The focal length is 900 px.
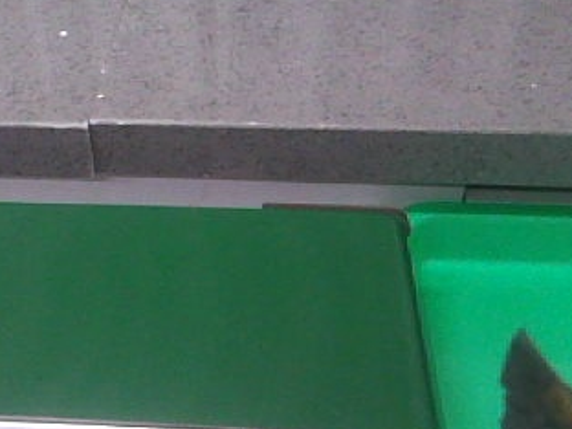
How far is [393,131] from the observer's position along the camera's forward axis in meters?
0.522

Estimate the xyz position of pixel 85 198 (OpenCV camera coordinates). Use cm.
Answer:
(-12.5, -1.0, 55.4)

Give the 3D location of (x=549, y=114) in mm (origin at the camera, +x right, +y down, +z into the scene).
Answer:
(148, -57, 536)

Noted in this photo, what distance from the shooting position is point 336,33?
0.610 m

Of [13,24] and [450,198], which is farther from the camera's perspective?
[13,24]

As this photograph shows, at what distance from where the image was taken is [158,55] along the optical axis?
0.582 meters

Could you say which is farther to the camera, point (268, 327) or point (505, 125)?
point (505, 125)

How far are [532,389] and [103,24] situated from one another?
0.546m

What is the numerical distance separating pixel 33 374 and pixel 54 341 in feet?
0.069

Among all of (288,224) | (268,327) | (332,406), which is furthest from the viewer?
(288,224)

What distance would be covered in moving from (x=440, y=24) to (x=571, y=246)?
0.557 feet

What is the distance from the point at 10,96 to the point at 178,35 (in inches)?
4.97

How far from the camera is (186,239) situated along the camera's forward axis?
0.476m

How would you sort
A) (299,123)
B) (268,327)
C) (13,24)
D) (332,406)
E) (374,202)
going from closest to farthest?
(332,406) < (268,327) < (299,123) < (374,202) < (13,24)

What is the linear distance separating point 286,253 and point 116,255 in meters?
0.089

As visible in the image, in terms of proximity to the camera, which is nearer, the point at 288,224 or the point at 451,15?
the point at 288,224

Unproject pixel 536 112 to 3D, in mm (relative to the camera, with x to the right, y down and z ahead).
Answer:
(142, -58, 538)

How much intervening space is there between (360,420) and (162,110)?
0.745ft

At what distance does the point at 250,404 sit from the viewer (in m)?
0.396

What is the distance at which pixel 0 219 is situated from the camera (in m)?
0.481

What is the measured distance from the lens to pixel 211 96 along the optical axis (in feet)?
1.782

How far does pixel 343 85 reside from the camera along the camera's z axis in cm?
55.9

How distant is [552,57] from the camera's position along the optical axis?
58.9 centimetres
